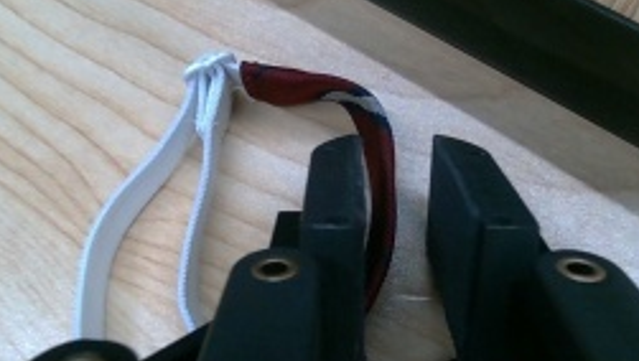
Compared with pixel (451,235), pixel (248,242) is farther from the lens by three centimetres.
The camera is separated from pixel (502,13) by eleven centimetres.
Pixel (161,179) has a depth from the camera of twelve centimetres.
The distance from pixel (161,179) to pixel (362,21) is six centimetres.
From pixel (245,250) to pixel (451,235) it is five centimetres.
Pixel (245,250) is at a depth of eleven centimetres.
